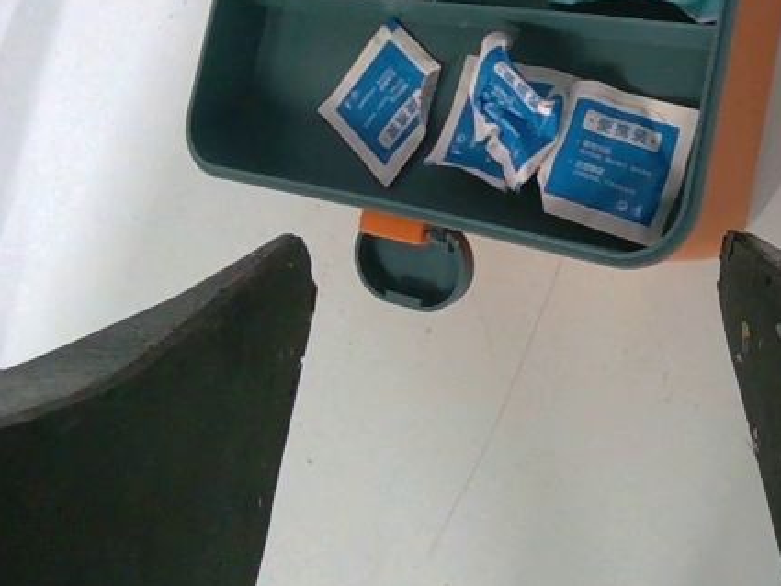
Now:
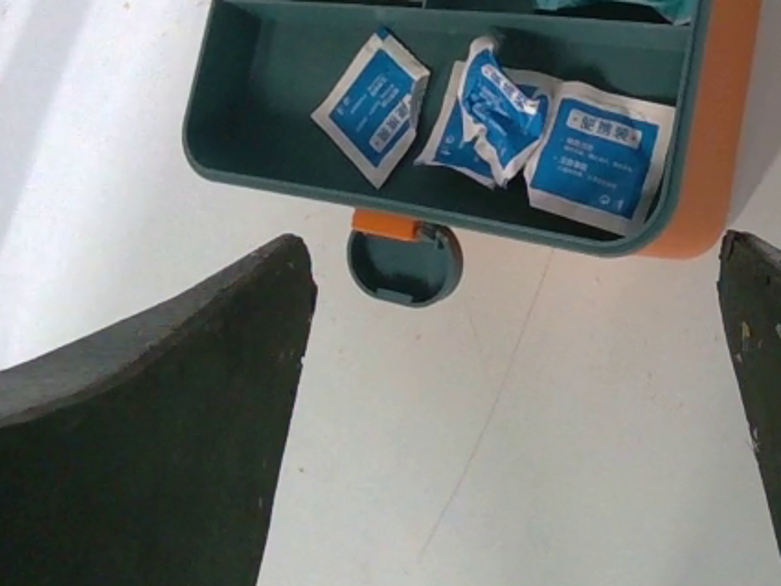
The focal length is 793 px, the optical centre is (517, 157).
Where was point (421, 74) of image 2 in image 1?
[432, 69]
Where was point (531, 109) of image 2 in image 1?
[546, 109]
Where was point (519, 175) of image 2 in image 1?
[532, 179]
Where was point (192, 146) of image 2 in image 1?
[195, 139]
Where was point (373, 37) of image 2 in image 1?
[382, 29]
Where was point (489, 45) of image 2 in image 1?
[502, 41]
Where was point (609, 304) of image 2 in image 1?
[623, 302]
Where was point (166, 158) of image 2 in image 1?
[171, 148]
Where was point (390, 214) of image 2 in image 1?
[398, 216]
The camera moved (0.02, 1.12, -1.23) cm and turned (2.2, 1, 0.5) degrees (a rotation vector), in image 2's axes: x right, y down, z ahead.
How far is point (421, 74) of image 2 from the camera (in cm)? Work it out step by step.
Same point in image 1: (432, 69)
Lens distortion: small
Corrected for the turn = (432, 69) rotated by (-2.2, -1, -0.5) degrees = (418, 100)
Parallax in y = 100 - 74 = 26 px
Pixels from centre = 100 - 157 = -57 px
Depth = (focal length * move down - pixels from centre * move ahead) / parallax = (793 * 1.12 - (-57) * (-1.23)) / 26 = (888.16 - 70.11) / 26 = 818.05 / 26 = 31.5 cm
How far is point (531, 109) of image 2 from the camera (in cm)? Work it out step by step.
Same point in image 1: (546, 109)
Lens distortion: small
Corrected for the turn = (546, 109) rotated by (-2.2, -1, -0.5) degrees = (532, 139)
Parallax in y = 139 - 109 = 30 px
Pixels from centre = 139 - 157 = -18 px
Depth = (focal length * move down - pixels from centre * move ahead) / parallax = (793 * 1.12 - (-18) * (-1.23)) / 30 = (888.16 - 22.14) / 30 = 866.02 / 30 = 28.9 cm
